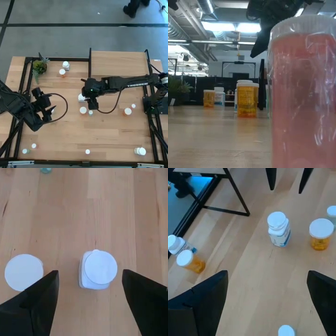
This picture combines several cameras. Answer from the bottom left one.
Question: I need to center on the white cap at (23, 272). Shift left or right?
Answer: Left

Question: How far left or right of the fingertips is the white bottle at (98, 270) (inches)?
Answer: Right: 0.5in

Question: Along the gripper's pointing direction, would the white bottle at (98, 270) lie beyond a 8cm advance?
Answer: No

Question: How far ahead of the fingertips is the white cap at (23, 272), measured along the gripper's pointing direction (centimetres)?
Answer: 6.4cm

